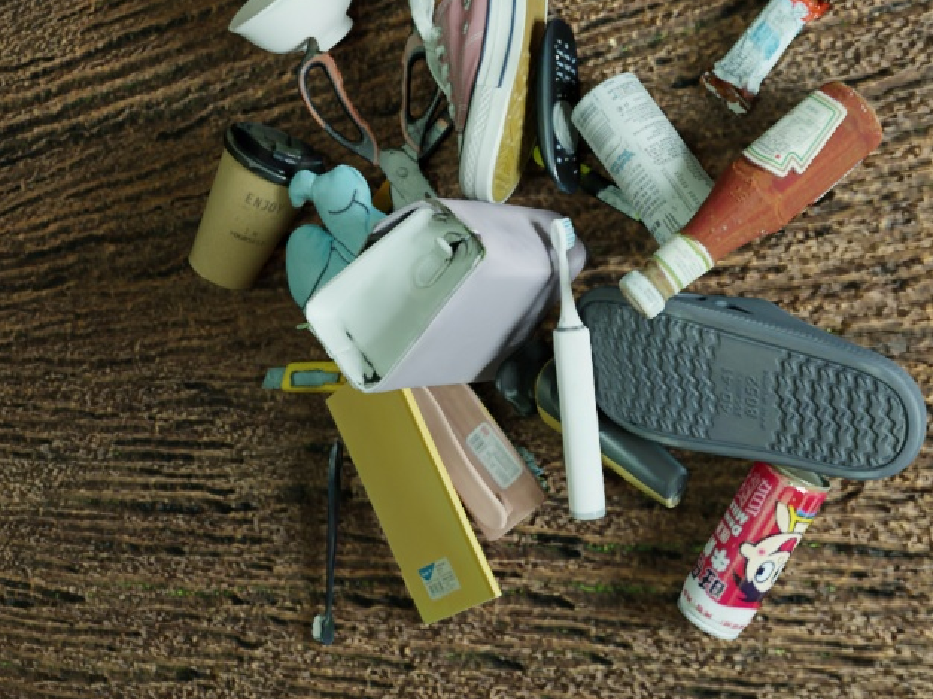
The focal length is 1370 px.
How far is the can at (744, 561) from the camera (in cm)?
97.1
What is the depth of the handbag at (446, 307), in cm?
100.6
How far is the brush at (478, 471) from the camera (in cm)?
107.0
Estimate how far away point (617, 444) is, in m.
1.01
